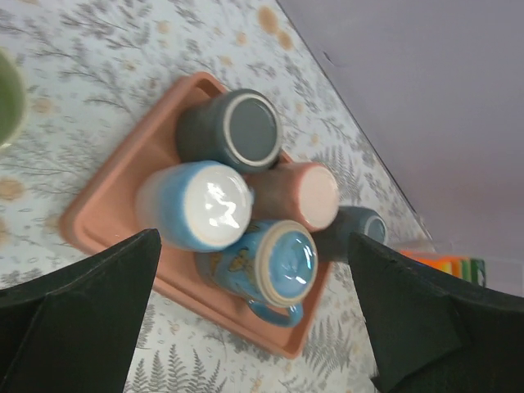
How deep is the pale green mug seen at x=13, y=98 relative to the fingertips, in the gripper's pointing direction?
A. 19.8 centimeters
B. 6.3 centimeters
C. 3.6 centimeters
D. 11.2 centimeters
D
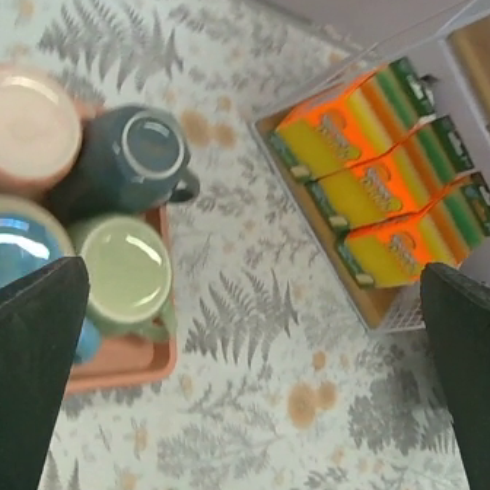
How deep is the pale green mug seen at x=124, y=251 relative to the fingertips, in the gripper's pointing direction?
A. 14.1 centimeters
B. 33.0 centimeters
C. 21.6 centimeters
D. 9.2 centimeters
A
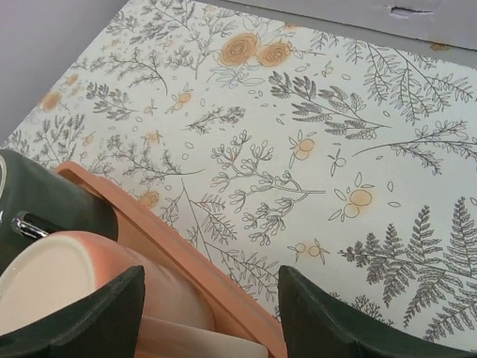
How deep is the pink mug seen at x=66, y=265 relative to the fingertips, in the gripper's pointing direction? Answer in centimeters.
0.9 centimeters
